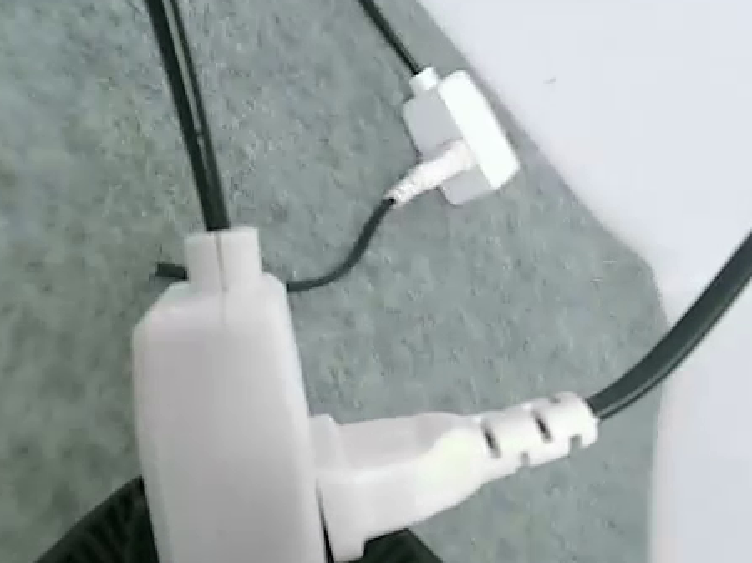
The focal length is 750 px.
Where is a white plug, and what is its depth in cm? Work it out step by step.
Location: (447, 114)
Edges: (422, 72), (490, 191)
Span in the image = sqrt((490 - 422)**2 + (191 - 72)**2) = 137 px
True span ~ 6.1 cm
Distance = focal length * true span / span in the image = 750 * 6.1 / 137 = 33.4 cm
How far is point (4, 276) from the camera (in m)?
0.195
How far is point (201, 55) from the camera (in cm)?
25.7
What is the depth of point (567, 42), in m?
0.381
